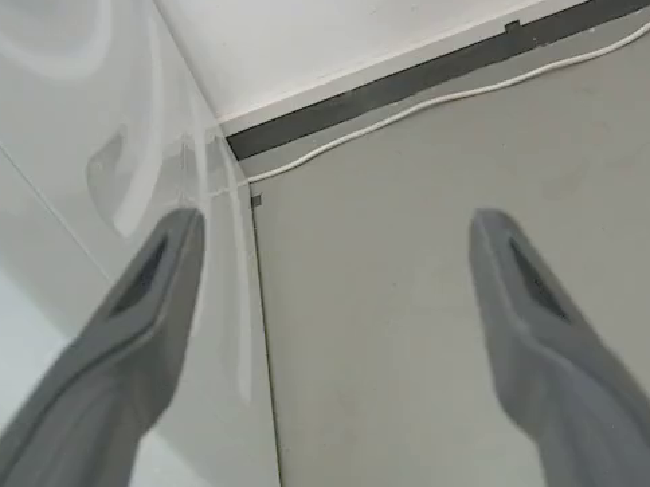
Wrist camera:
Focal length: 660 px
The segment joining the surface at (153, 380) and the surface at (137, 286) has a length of 15 mm.
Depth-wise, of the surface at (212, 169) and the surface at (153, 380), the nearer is the surface at (153, 380).
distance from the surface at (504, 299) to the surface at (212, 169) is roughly 626 mm
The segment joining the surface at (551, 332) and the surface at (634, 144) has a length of 690 mm.
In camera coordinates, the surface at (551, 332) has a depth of 86 mm.
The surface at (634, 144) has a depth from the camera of 695 mm.
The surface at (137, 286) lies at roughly 93 mm from the camera.
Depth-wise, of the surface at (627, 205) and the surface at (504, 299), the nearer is the surface at (504, 299).
